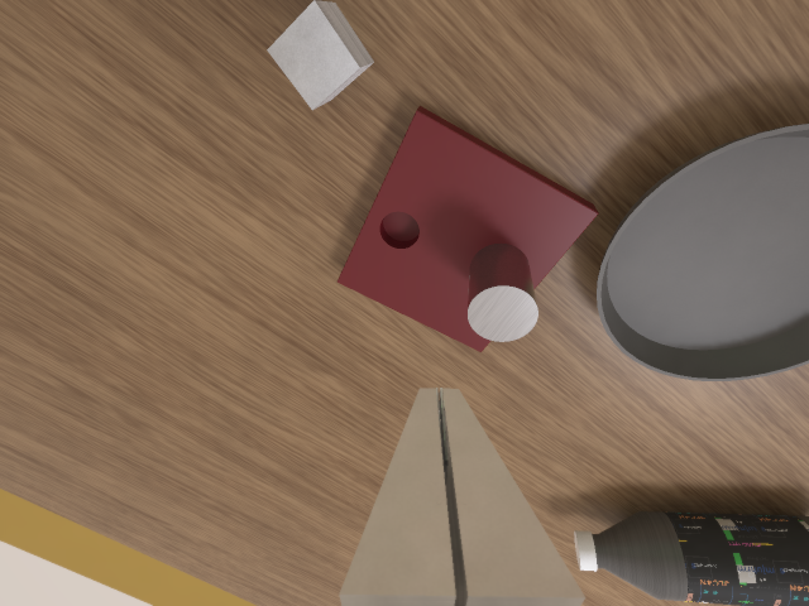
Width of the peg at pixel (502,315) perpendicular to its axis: 3.4 centimetres
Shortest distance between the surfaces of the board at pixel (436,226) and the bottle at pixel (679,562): 21.2 centimetres
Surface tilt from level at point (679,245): 0°
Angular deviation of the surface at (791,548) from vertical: 12°
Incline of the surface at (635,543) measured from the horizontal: 80°
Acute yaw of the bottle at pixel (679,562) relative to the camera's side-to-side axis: 12°
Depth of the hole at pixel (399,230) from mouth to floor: 1.0 centimetres
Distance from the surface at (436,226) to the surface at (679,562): 32.2 centimetres
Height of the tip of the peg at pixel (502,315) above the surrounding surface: 4.5 centimetres
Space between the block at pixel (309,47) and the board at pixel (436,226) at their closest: 3.0 centimetres
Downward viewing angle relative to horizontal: 55°
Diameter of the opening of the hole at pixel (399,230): 2.3 centimetres
